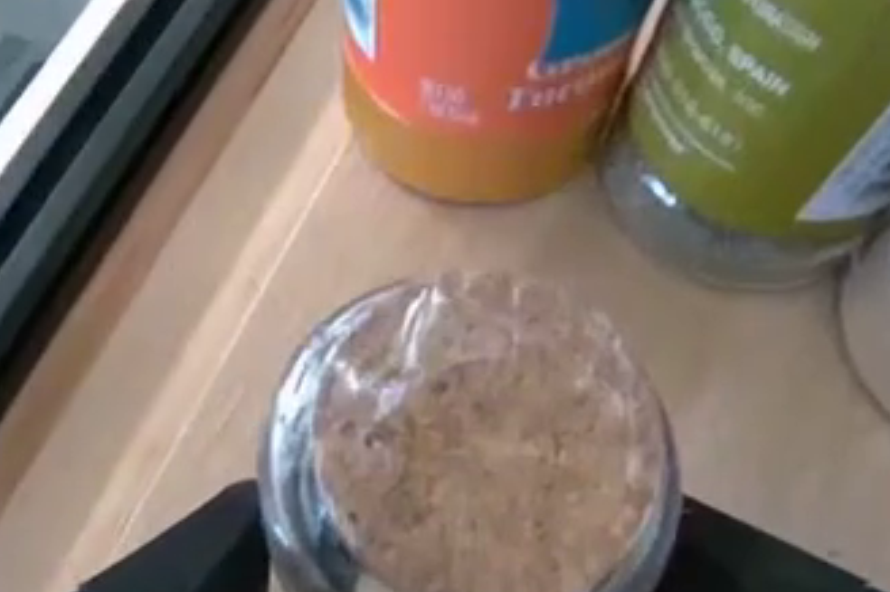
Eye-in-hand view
- If the goal is clearance from the printed label at column 823, row 74, is the correct sideways move for the gripper right or left?
- left
- In the image, which vertical direction moves the gripper toward the printed label at column 823, row 74?
- up
